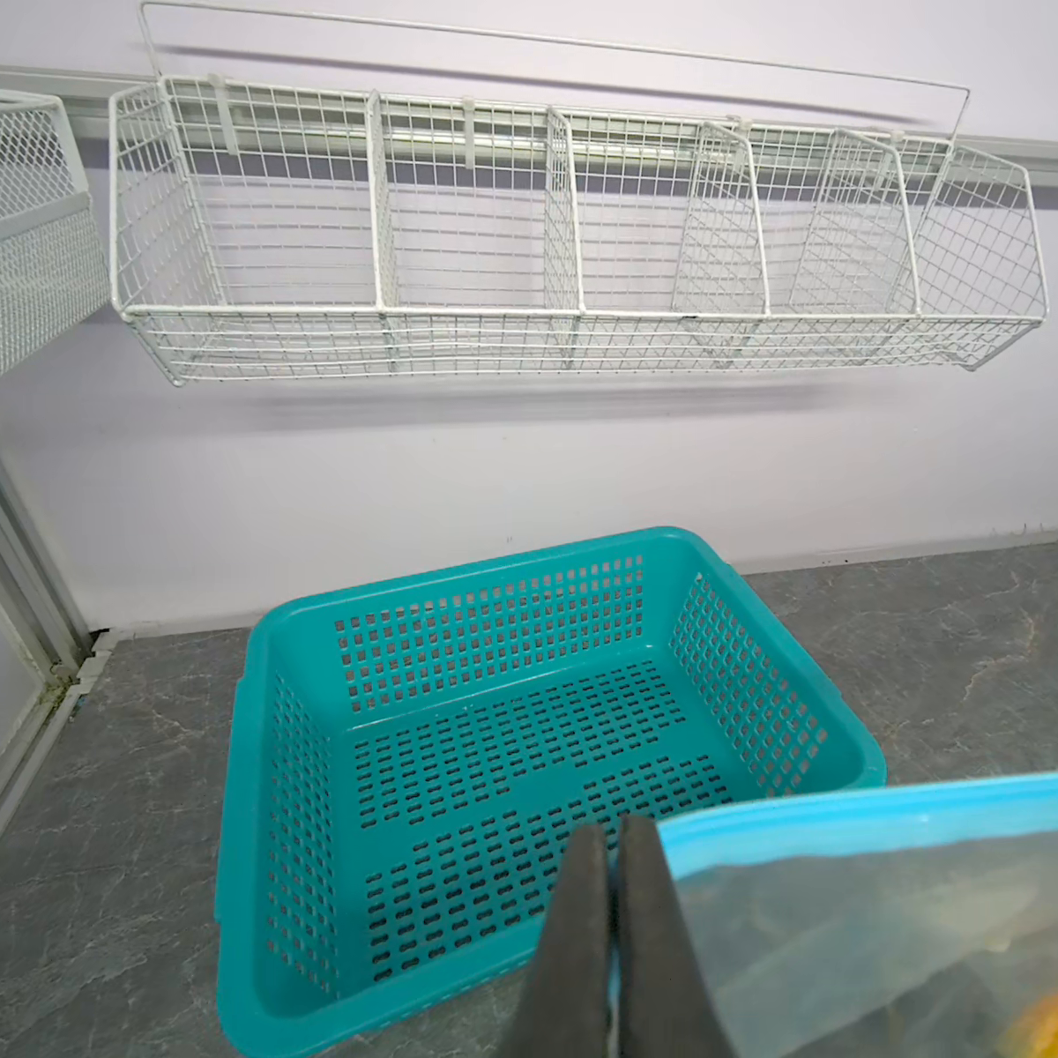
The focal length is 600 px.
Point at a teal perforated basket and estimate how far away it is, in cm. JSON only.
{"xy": [475, 707], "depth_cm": 49.0}
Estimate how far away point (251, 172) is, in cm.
39.7
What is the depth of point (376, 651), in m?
0.455
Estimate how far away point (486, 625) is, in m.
0.483
